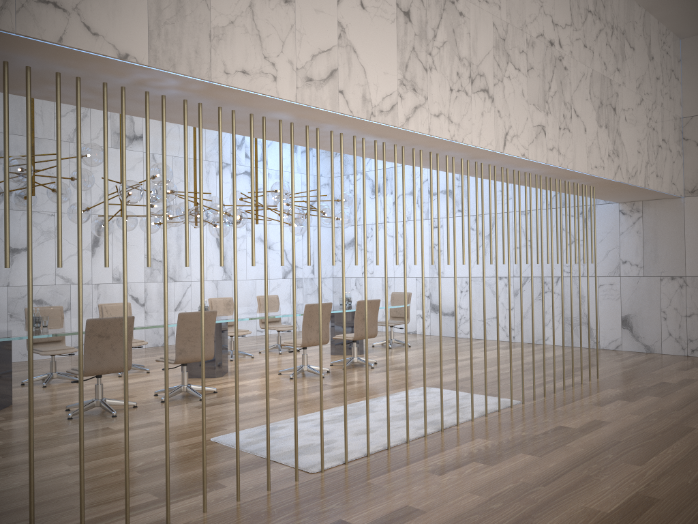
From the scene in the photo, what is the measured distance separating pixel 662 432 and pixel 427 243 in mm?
8139

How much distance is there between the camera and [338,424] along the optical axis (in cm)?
556

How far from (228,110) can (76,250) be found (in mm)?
7802

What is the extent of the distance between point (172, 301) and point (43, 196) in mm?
3052

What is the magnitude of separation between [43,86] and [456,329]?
3766 millimetres

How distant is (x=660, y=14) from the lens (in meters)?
8.61

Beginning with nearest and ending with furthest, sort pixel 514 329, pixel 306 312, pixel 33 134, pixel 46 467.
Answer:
pixel 46 467, pixel 33 134, pixel 306 312, pixel 514 329

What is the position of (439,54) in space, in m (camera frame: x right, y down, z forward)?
(0.74, -1.70, 4.94)

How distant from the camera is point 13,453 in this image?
486 centimetres

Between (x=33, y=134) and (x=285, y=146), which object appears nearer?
(x=33, y=134)

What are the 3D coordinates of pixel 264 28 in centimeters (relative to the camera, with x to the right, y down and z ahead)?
(-51, -141, 366)

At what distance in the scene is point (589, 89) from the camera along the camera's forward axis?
277 inches

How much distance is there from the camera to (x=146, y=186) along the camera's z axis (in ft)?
11.1

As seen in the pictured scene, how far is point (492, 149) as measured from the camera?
216 inches

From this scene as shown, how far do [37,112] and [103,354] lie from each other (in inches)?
240

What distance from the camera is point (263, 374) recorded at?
27.6ft

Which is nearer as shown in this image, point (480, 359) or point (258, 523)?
point (258, 523)

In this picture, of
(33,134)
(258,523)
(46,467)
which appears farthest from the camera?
(33,134)

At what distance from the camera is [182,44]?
3257mm

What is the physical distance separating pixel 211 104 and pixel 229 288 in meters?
9.37

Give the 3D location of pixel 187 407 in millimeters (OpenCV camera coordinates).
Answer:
(-1717, 1544, 6413)

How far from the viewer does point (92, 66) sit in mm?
3114

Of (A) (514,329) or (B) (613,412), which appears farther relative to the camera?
(A) (514,329)
